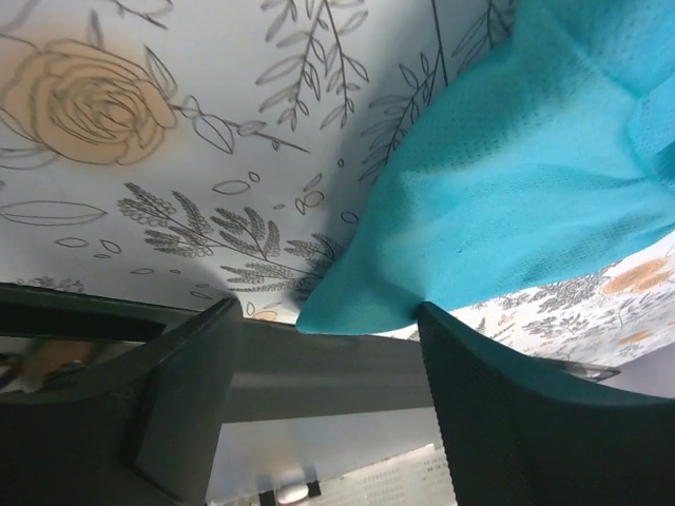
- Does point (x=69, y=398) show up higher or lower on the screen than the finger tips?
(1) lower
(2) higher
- 1
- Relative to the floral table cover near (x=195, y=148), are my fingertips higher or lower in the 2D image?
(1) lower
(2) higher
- 1
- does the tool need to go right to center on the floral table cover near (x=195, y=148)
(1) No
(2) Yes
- 1
